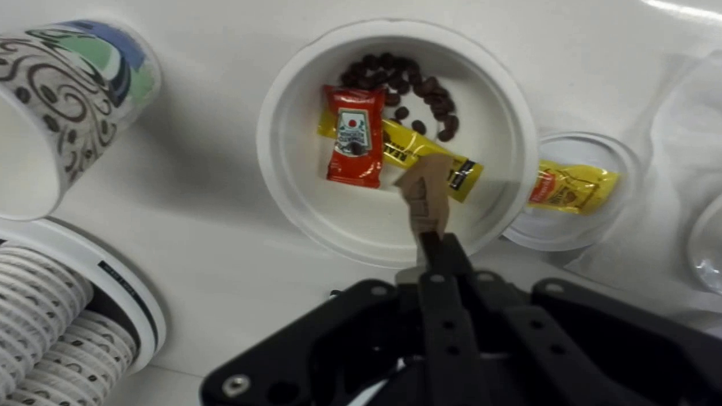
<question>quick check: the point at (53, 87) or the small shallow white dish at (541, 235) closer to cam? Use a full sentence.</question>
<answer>Of the point at (53, 87) and the small shallow white dish at (541, 235), the one in front from the camera's view is the point at (53, 87).</answer>
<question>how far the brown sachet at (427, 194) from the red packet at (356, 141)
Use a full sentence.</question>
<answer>A straight line from the brown sachet at (427, 194) to the red packet at (356, 141) would be 90 mm long.</answer>
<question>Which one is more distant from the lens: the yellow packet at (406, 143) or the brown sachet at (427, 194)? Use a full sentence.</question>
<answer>When the yellow packet at (406, 143) and the brown sachet at (427, 194) are compared by camera distance, the farther is the yellow packet.</answer>
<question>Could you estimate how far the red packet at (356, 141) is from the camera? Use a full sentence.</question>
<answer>Looking through the camera, the red packet at (356, 141) is about 251 mm away.</answer>
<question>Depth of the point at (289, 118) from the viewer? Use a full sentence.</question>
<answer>By my estimate, the point at (289, 118) is 226 mm from the camera.</answer>
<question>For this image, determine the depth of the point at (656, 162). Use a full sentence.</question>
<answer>The camera sees the point at (656, 162) at a depth of 251 mm.</answer>
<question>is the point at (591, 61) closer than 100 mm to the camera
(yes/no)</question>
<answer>No</answer>
